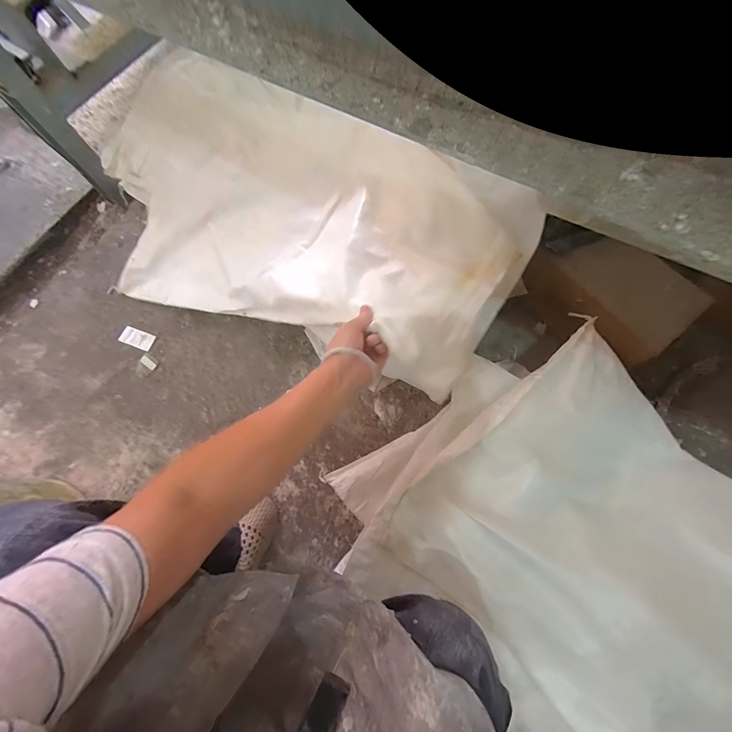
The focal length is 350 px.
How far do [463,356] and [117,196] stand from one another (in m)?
1.094

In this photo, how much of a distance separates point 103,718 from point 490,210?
2.187ft

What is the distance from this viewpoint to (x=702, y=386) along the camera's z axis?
67.8cm

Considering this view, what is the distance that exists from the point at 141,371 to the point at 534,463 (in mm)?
783

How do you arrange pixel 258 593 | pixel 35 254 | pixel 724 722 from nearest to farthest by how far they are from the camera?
pixel 258 593, pixel 724 722, pixel 35 254

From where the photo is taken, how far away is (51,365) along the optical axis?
790 millimetres

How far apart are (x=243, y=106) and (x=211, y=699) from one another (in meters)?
0.951

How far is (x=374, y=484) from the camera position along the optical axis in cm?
60.2

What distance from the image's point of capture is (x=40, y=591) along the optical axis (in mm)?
187

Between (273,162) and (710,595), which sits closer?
(710,595)

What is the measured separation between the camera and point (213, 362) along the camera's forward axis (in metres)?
0.753

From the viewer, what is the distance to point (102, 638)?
0.645 ft

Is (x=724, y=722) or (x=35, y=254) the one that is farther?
(x=35, y=254)

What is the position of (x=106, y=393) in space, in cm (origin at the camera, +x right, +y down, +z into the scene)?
(-53.9, 5.7, 73.2)

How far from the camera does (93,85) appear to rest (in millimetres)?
752

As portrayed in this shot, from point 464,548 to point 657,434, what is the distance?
32.5 centimetres

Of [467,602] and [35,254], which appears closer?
[467,602]

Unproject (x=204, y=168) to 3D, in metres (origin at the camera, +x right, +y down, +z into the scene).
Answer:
(-0.346, -0.425, 0.758)

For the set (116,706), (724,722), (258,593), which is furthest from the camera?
(724,722)

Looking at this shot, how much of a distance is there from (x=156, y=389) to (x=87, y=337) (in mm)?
224

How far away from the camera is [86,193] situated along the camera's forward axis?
1.086 metres

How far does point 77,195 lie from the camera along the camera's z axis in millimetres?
1089

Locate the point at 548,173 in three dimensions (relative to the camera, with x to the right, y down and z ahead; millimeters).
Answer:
(97, -102, 187)
